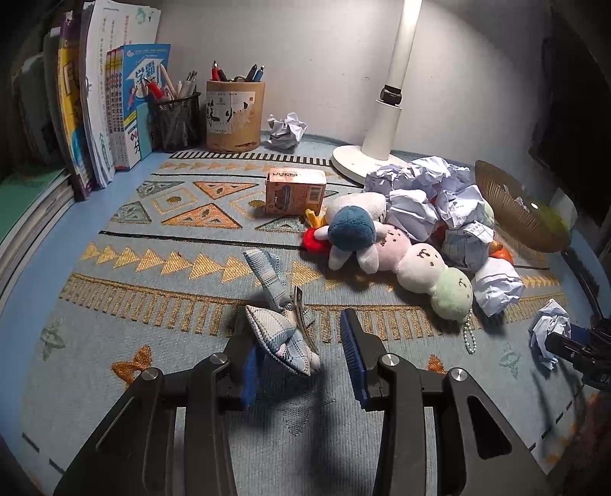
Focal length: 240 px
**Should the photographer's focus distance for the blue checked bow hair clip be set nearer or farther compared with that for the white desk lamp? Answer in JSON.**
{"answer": "nearer"}

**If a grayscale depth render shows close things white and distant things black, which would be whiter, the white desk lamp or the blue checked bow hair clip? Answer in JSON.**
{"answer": "the blue checked bow hair clip"}

